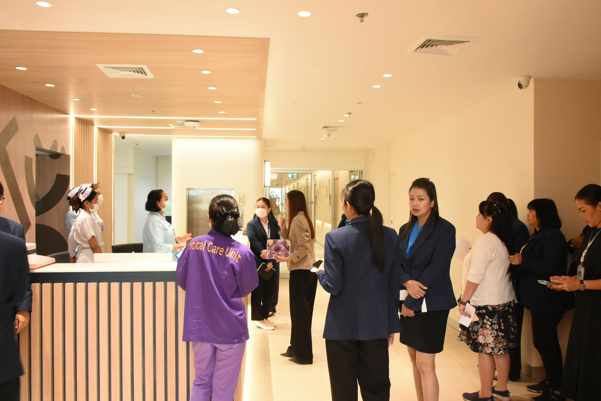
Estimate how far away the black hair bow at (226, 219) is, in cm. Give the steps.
Opposite edges: (225, 207), (225, 235)
Actual size ~ 16.2 cm
Apparent size = 235 - 207 = 28 px
Focal length ~ 500 px
Depth = focal length * actual size / apparent size = 500 * 16.2 / 28 = 289.3 cm
